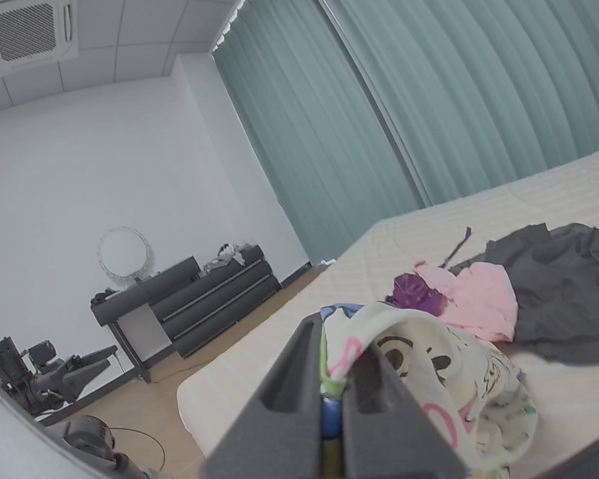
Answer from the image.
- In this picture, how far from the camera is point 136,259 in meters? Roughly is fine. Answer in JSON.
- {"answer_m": 2.2}
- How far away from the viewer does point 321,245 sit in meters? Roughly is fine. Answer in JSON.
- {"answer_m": 2.6}
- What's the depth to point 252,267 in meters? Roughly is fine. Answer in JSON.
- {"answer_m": 2.5}
